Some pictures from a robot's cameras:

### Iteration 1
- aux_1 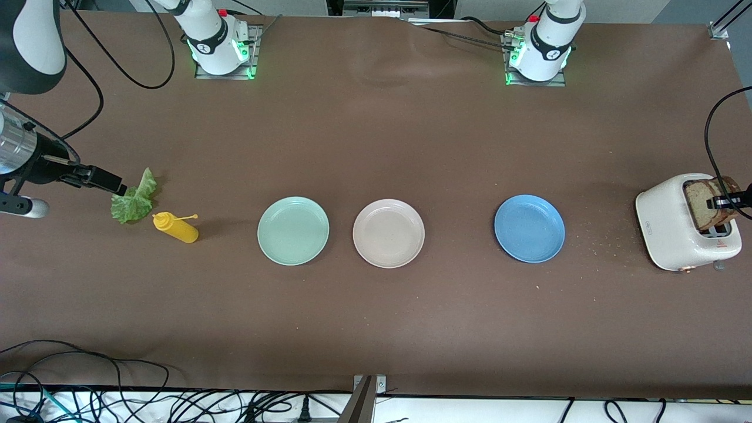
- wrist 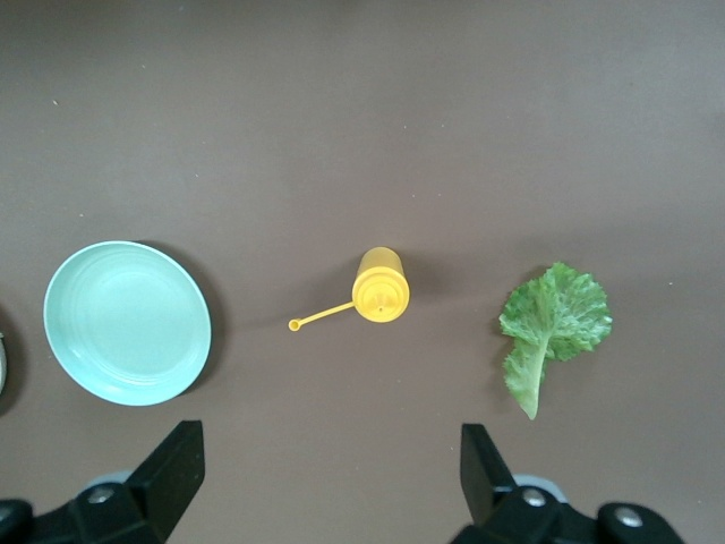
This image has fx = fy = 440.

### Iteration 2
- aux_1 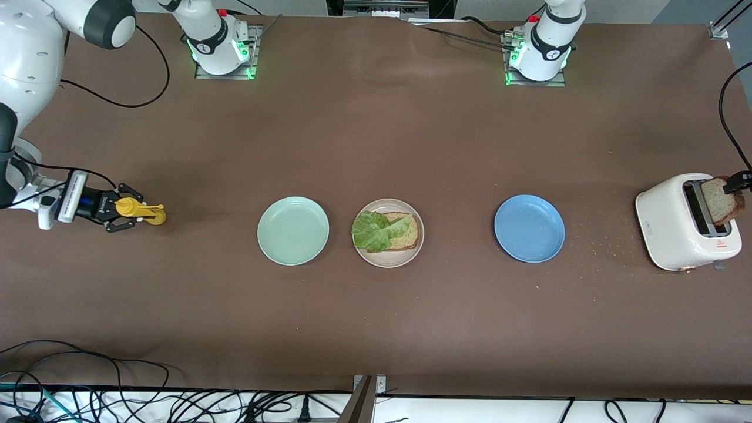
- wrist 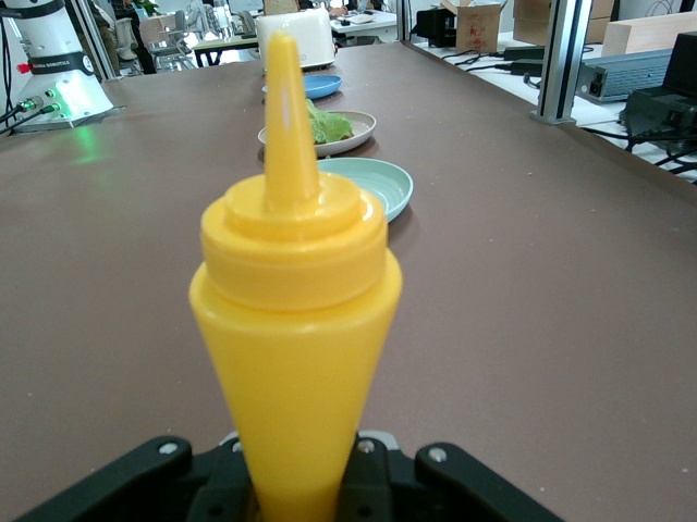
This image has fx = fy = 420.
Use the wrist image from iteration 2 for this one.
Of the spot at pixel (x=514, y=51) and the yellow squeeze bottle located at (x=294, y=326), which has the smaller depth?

Closer: the yellow squeeze bottle located at (x=294, y=326)

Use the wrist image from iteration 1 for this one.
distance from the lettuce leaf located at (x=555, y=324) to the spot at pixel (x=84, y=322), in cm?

That's roughly 55.2 cm.

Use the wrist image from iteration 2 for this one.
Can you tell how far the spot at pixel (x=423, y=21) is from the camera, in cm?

Looks like 152.0 cm.

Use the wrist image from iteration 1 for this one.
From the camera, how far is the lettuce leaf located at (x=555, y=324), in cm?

Estimated at 48.3 cm.

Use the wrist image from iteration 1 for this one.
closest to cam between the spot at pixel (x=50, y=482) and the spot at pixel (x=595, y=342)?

Pretty sure it's the spot at pixel (x=595, y=342).

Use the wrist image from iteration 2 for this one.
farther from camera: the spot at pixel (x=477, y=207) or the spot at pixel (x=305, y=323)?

The spot at pixel (x=477, y=207) is further away.

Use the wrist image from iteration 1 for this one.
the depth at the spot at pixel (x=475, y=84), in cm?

Looks like 46.2 cm.

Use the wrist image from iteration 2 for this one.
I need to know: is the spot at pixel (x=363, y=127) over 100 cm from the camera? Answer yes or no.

no

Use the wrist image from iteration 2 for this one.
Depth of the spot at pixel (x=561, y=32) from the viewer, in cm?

Somewhere near 62.0 cm.

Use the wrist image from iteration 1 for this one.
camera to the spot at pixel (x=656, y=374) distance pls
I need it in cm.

Depth: 51.0 cm.

